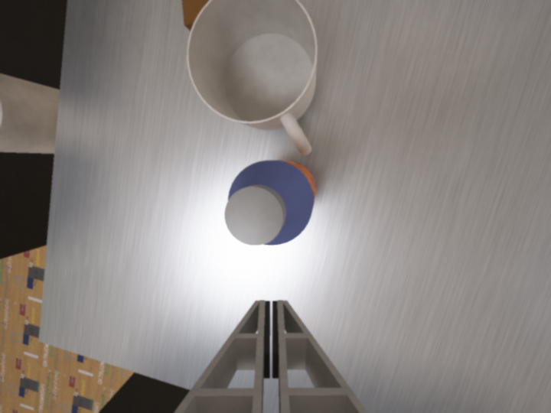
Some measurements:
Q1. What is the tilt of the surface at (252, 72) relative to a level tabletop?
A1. 0°.

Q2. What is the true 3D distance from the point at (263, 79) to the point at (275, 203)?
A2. 18.5 centimetres.

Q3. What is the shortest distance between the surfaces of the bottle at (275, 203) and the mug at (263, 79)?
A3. 0.9 centimetres.

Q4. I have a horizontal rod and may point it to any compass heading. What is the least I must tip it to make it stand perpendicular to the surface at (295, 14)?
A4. 2°.

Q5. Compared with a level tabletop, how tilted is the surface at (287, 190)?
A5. 64°.

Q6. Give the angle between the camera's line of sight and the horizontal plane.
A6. 78°.

